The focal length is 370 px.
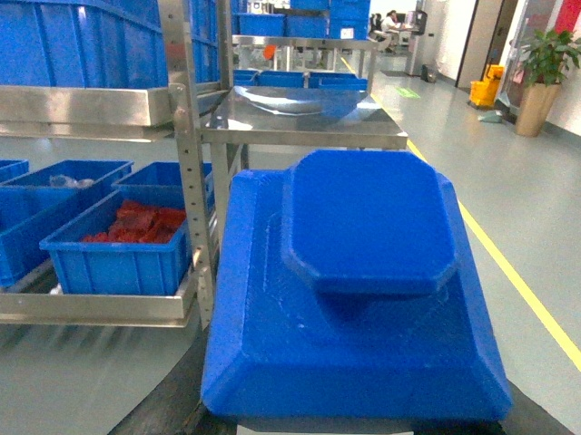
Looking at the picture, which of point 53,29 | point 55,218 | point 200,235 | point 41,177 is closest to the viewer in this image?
point 53,29

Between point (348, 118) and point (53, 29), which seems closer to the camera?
point (53, 29)

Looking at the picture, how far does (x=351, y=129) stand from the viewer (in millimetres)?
1022

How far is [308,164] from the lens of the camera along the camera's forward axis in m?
0.063

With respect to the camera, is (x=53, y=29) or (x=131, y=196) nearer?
(x=53, y=29)

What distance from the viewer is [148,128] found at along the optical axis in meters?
0.787

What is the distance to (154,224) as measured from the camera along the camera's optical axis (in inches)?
50.27

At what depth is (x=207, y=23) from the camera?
4.324 ft

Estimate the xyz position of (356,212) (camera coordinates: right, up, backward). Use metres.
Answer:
(0.009, 0.002, -0.059)

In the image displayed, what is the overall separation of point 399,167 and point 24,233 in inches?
51.53

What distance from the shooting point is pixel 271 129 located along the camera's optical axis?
99.4 centimetres

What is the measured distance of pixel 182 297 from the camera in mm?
1027

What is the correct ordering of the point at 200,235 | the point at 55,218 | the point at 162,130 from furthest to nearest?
the point at 55,218
the point at 200,235
the point at 162,130

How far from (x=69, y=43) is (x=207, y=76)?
2.453 feet

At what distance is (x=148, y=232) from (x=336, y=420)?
4.137ft

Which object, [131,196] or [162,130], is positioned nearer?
[162,130]

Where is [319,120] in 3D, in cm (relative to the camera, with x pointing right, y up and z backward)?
(5.8, 31.0, -107.6)

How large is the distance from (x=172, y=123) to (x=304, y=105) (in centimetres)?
51.1

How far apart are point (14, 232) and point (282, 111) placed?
0.853 metres

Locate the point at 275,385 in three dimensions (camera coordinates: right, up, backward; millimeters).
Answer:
(-4, -26, -60)

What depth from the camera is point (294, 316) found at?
0.201 feet

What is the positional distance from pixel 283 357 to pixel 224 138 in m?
0.964

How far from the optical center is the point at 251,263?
0.066m
